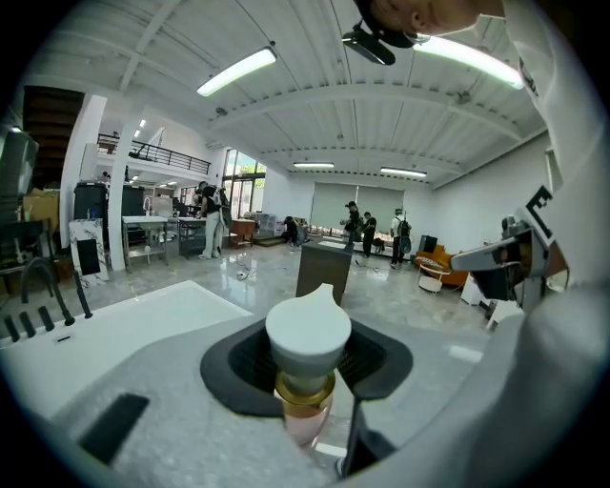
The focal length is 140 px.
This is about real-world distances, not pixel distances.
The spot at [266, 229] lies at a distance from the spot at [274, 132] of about 3.47 metres.
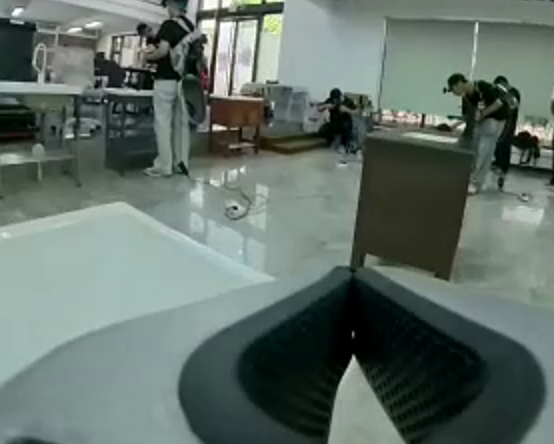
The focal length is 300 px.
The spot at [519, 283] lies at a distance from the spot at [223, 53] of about 5.38 metres.
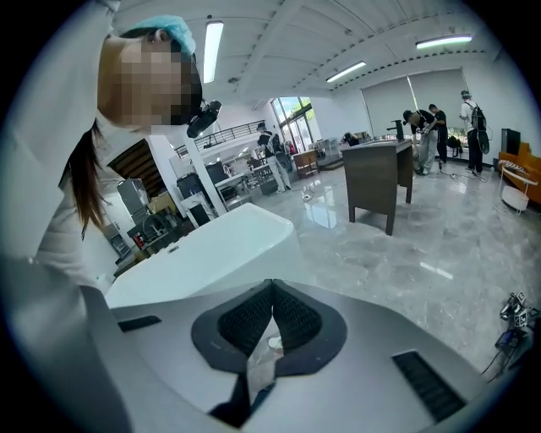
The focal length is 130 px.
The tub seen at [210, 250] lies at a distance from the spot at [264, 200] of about 2.33 metres.
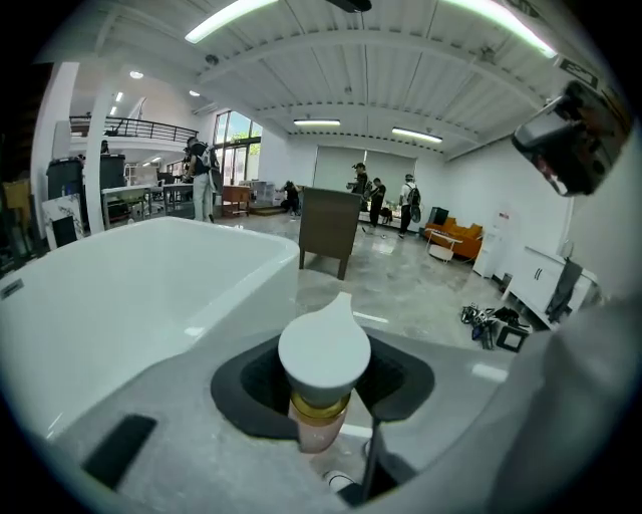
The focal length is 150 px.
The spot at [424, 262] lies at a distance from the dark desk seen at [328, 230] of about 1.88 metres.
